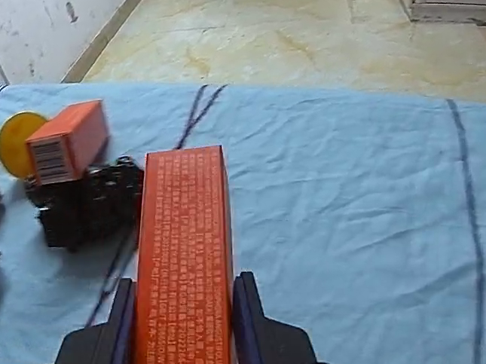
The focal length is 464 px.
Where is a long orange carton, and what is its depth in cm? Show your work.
Pixel: (184, 305)
Endpoints: (136, 308), (232, 306)
Span in pixels = √((232 − 136)² + (308 − 306)²) = 96 px
Actual span ≈ 2.3 cm
Depth = focal length × actual span / span in pixels = 464 × 2.3 / 96 = 11.1 cm
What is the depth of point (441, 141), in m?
0.231
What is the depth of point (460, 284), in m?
0.171
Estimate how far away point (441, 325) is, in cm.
16.1
